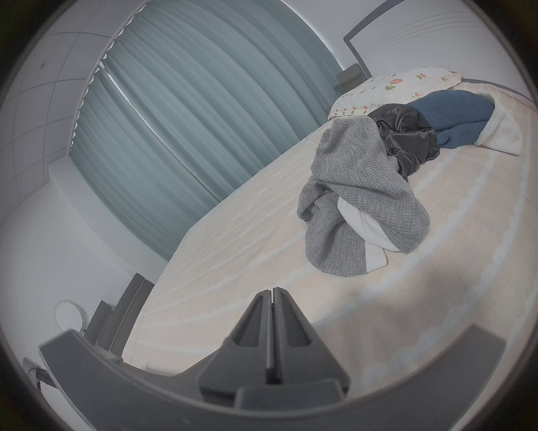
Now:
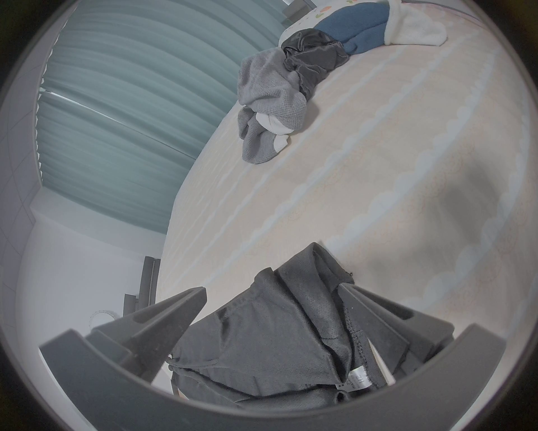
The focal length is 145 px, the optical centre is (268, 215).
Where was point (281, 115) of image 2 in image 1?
[400, 232]
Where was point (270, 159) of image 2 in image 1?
[353, 276]
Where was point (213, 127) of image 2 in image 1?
[246, 175]
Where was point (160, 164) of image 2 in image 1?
[184, 192]
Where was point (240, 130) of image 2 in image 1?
[302, 207]
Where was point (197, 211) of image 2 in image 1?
[212, 277]
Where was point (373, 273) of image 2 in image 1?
out of view
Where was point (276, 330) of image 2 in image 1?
out of view
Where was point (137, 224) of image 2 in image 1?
[141, 238]
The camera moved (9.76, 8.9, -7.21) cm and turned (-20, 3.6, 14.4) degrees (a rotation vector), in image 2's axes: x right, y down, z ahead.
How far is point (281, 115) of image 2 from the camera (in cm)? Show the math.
Match in image 1: (400, 232)
Lens distortion: too large to triangulate
Depth ~ 18.4 cm
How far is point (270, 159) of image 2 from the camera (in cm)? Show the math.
Match in image 1: (353, 276)
Lens distortion: too large to triangulate
Depth ~ 24.5 cm
